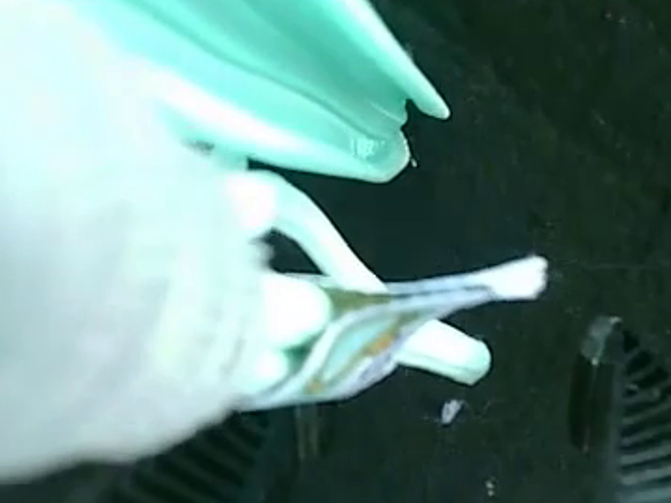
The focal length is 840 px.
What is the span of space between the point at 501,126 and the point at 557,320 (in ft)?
0.16

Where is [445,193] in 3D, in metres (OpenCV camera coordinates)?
(0.027, -0.014, 0.205)

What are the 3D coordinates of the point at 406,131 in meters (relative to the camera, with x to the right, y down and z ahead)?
(0.018, -0.030, 0.207)

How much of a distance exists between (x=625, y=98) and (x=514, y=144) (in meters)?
0.03

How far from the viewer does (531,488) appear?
19.7cm

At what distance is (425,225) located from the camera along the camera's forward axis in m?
0.20

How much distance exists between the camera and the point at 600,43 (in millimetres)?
202

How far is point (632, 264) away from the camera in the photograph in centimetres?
19.7

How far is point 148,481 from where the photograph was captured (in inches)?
3.84

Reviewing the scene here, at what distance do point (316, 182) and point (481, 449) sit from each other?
75 mm

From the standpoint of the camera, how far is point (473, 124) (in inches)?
8.06

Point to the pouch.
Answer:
(2, 236)

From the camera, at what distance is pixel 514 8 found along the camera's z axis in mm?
205

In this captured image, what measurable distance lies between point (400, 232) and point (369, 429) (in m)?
0.05

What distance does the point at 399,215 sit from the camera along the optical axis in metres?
0.21
